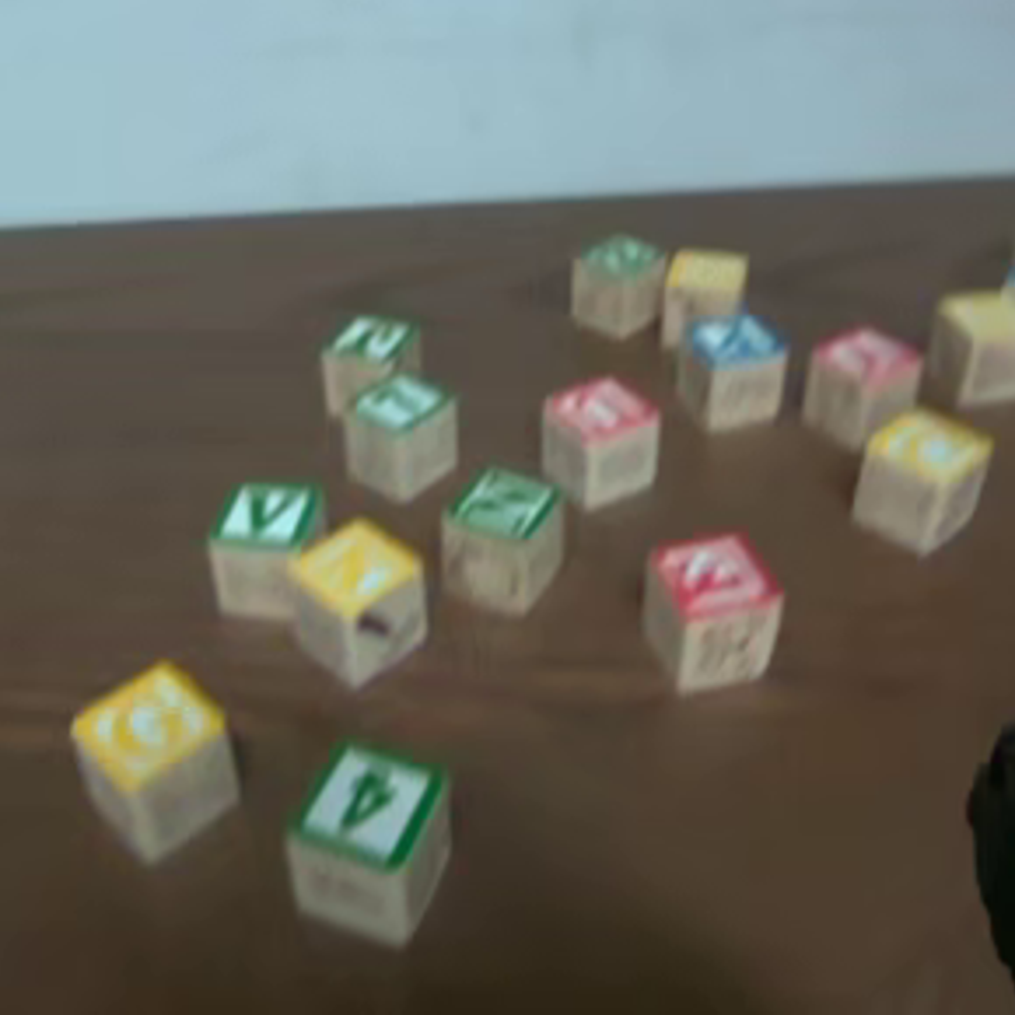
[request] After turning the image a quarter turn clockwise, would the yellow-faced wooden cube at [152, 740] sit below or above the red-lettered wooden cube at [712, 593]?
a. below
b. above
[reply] b.
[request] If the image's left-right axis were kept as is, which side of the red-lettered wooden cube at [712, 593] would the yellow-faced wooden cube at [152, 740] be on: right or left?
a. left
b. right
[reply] a.
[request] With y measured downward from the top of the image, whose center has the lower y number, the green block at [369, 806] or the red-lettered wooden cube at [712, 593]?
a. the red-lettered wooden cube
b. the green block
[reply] a.
